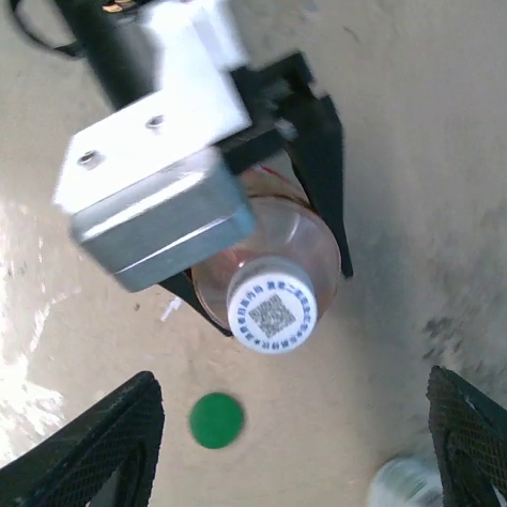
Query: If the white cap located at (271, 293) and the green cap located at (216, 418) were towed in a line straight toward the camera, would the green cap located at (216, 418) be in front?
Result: No.
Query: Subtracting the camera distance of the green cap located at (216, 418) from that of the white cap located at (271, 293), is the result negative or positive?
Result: Negative.
